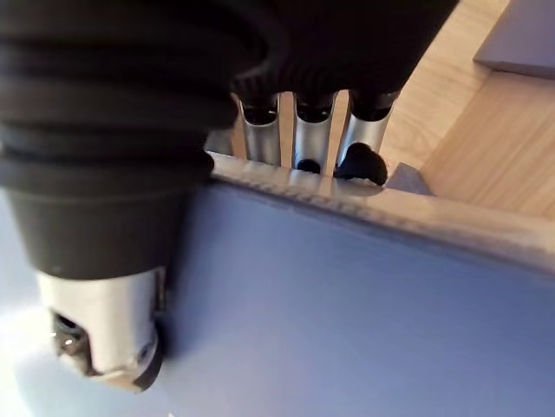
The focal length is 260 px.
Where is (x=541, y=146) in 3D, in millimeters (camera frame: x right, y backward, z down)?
(273, -256, -74)

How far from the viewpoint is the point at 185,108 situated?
6.1cm

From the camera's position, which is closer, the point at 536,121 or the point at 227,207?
the point at 227,207

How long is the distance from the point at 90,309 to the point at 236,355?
45 mm

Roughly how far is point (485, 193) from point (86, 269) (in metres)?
0.401

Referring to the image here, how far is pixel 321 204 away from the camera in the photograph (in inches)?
2.57

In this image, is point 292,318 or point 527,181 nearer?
point 292,318

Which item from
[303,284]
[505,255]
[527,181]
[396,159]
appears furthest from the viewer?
[396,159]

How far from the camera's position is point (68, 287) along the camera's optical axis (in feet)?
0.237

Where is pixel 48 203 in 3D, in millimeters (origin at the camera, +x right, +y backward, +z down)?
(-51, -59, -4)

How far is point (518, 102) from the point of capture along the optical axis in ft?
1.012

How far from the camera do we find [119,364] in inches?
3.42

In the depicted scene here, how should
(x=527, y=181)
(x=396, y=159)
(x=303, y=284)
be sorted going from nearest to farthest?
(x=303, y=284) < (x=527, y=181) < (x=396, y=159)

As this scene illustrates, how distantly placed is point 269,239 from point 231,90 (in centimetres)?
4.3

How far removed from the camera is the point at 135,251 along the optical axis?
7.2 centimetres

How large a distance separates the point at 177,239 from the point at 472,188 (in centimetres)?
39.9

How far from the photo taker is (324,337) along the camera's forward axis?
0.067 m

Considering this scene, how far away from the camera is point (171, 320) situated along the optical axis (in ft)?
0.307

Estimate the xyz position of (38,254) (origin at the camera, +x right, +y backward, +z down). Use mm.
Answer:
(-61, -68, 9)

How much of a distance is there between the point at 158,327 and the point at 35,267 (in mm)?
47

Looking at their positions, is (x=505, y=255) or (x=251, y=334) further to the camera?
(x=251, y=334)

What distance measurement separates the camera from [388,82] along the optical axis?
0.084 metres

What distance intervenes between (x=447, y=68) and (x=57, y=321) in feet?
1.846
